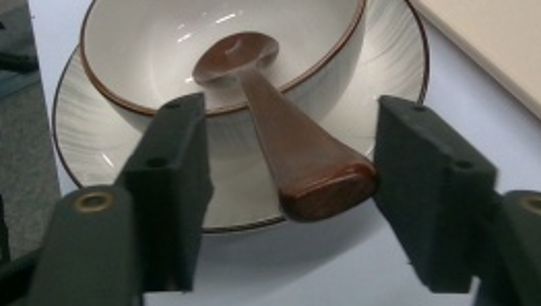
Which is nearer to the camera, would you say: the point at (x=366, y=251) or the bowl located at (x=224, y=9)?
the point at (x=366, y=251)
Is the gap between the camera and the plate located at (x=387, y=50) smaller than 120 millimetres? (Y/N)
N
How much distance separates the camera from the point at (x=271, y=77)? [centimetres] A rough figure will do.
20 centimetres
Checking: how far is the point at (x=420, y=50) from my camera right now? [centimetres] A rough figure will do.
20 centimetres
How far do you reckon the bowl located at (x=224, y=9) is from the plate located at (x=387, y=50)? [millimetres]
83 millimetres
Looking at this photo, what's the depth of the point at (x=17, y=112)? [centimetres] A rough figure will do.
122 centimetres
